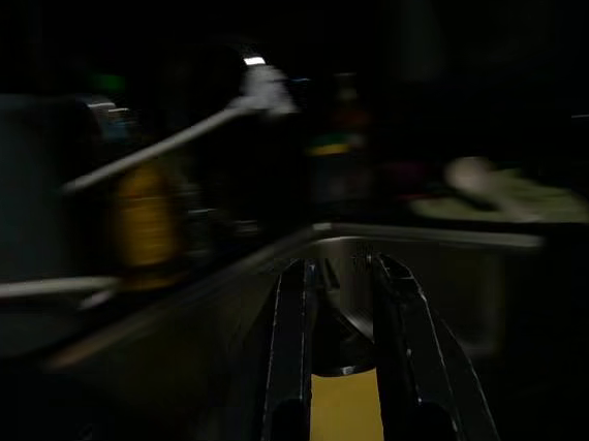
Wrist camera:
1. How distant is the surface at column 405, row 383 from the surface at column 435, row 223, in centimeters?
Close to 62.5 centimeters.
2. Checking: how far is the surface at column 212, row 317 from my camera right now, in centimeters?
53.8 centimeters, roughly.
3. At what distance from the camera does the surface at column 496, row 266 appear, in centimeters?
58.1 centimeters or so.
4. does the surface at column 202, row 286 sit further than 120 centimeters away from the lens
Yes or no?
No.
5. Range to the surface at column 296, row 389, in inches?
2.5 inches.
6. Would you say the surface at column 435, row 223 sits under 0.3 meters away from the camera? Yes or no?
No.
